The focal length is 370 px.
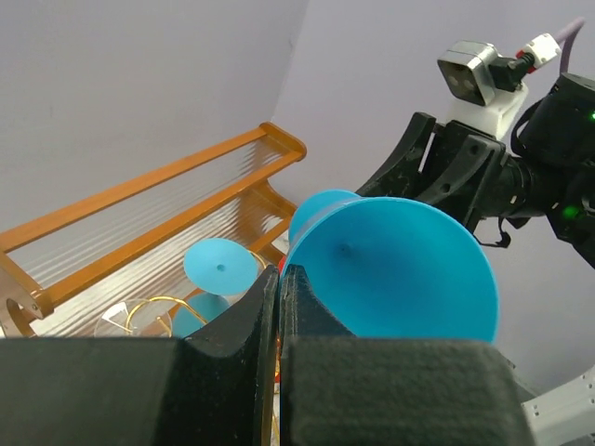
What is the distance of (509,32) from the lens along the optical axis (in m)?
0.623

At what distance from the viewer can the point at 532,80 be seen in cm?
61.4

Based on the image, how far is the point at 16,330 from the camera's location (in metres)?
0.412

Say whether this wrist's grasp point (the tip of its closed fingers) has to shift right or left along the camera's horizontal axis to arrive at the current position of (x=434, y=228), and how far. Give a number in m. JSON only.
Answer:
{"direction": "right", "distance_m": 0.063}

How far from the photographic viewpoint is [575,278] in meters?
0.716

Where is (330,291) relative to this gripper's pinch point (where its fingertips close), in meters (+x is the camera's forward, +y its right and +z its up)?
(0.035, 0.022, -0.014)

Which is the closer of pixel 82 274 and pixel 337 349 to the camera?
pixel 337 349

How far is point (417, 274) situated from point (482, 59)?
187 mm

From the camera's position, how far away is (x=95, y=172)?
606 millimetres

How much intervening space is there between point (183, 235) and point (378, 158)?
1.575ft

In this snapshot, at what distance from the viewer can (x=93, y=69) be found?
0.499 metres

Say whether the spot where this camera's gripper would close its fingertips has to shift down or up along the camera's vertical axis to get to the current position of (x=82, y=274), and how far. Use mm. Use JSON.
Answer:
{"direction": "down", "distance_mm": 28}

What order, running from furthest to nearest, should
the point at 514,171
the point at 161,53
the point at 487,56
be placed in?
the point at 161,53 > the point at 514,171 > the point at 487,56

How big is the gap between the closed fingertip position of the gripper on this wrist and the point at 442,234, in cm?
6.8

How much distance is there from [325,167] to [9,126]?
0.643 meters

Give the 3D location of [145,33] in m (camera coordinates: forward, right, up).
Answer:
(0.531, -0.229, 0.285)

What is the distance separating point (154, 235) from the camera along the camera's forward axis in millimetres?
428

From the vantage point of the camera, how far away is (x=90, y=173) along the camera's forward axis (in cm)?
59.9

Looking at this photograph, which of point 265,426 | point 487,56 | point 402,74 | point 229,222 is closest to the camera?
point 265,426

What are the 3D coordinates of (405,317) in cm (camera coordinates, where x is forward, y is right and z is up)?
(17.0, 4.9, -4.2)

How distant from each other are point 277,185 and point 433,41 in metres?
0.533

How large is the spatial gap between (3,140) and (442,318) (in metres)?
0.557

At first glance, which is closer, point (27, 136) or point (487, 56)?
point (487, 56)

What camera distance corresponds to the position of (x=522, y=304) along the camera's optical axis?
0.796 meters

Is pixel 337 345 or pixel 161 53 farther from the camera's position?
pixel 161 53

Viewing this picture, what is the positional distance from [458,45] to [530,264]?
62.9 centimetres

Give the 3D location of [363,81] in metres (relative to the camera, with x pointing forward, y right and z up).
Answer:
(0.788, 0.137, 0.318)
